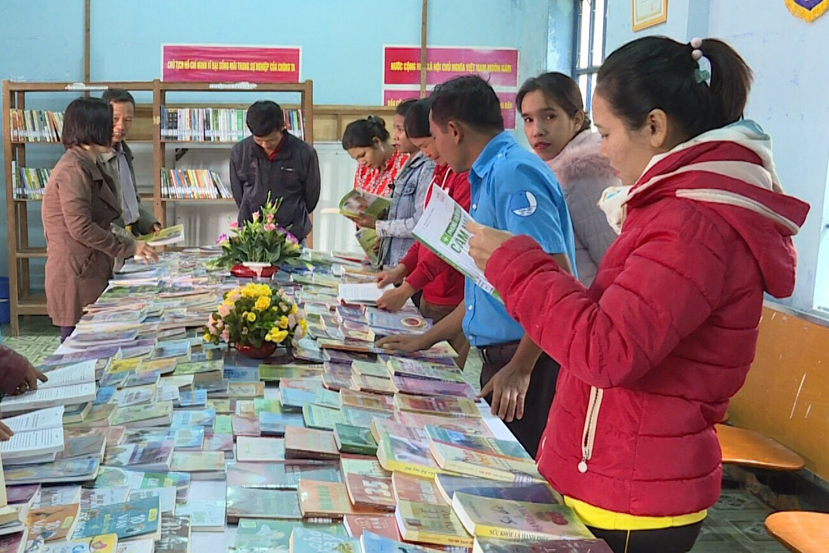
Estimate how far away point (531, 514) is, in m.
1.283
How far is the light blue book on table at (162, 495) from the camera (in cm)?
140.2
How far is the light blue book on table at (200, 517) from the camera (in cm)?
137.1
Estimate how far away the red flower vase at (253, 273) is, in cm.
370.5
